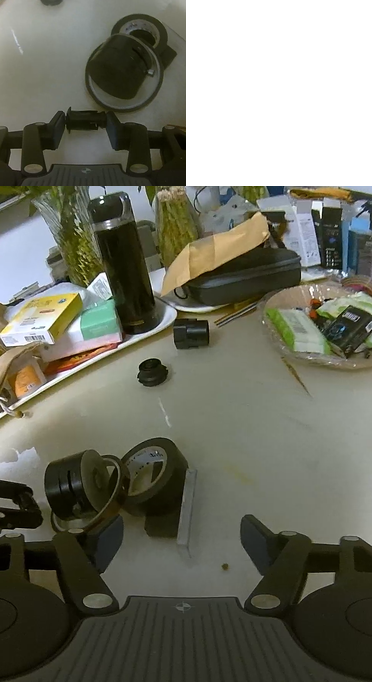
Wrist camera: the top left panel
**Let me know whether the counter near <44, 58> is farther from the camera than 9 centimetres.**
yes

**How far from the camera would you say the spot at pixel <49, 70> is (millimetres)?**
210 millimetres, roughly.

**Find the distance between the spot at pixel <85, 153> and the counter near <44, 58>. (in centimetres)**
approx 12.5 centimetres

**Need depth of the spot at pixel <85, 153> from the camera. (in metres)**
Approximately 0.174 metres.

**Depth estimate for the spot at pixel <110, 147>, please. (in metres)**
Roughly 0.179 metres.

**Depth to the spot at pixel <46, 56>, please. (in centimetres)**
It's roughly 21.9 centimetres from the lens.

